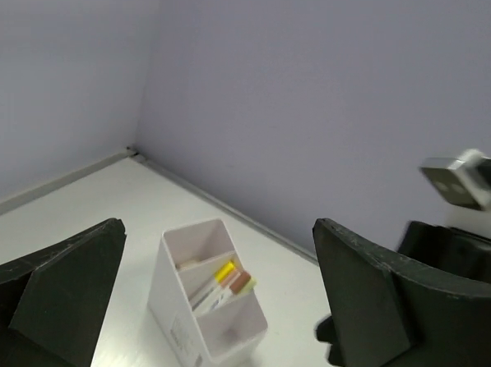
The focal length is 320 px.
**Question:** Left/right offset of the container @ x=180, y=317 with respect to the end effector? Reply in plain English.
**Answer:** Seen from the wrist camera, the container is offset from the fingertips by 52 mm to the left.

**Question:** How far forward of the tool tip is the reddish-capped pen @ x=242, y=282, along the tool axis? Reply in plain English.
**Answer:** Projected onto the approach axis, the distance from the fingertips to the reddish-capped pen @ x=242, y=282 comes to 83 mm.

**Question:** Does the TCP fall short of the container after 70 mm along its heading?
**Answer:** no

**Question:** hmm, the reddish-capped pen @ x=242, y=282... left of my hand or right? Reply in plain English.
**Answer:** To line up with the reddish-capped pen @ x=242, y=282, the gripper must shift right.

**Question:** whats the distance to the yellow-capped pen @ x=226, y=272 from the gripper fingers
Reply in plain English.
**Answer:** The distance from the fingertips to the yellow-capped pen @ x=226, y=272 is 289 mm.

